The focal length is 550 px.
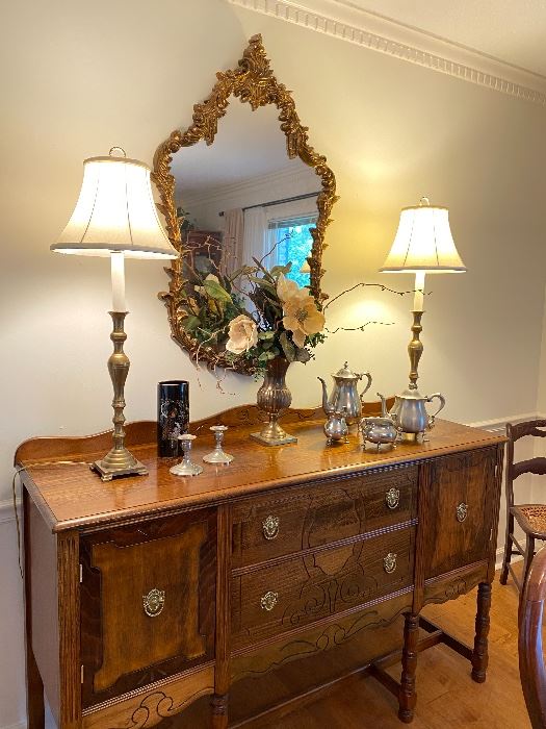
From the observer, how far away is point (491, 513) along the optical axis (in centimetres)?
214

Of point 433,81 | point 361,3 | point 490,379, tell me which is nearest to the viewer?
point 361,3

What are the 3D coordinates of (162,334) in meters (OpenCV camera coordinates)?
(-0.38, -0.10, 1.89)

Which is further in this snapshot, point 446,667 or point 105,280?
point 446,667

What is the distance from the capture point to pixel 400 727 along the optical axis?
6.43ft

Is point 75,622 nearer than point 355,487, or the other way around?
point 75,622

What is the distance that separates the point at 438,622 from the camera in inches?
102

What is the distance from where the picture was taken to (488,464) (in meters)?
2.09

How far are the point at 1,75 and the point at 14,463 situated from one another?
1.12 metres

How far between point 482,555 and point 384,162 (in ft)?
5.42

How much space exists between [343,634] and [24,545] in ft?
3.46

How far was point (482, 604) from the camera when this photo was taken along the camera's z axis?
2.16m

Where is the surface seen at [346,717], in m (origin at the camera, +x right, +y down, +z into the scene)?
(0.27, 1.29, 2.01)

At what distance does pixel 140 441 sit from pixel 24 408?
375 millimetres

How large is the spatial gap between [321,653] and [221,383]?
127 cm

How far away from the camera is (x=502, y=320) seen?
9.48 feet

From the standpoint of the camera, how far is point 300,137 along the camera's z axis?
6.75 feet

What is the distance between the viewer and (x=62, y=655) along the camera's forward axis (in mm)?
1272

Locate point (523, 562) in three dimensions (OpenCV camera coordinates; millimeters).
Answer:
(1401, 1108, 3072)

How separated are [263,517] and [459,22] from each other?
207 cm

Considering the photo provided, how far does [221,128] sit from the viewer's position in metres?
1.90

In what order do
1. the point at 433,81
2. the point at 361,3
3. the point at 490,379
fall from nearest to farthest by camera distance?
the point at 361,3
the point at 433,81
the point at 490,379

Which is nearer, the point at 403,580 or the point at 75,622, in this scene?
the point at 75,622
